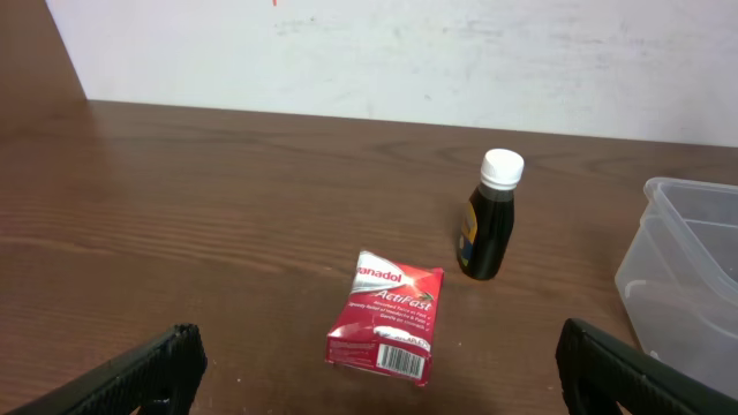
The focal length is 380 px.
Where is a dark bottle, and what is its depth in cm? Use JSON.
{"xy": [488, 217], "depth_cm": 28.9}
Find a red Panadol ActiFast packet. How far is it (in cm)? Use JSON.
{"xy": [386, 317], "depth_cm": 24.9}
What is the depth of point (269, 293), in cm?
31.1
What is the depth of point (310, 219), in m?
0.391
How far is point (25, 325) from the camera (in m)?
0.277
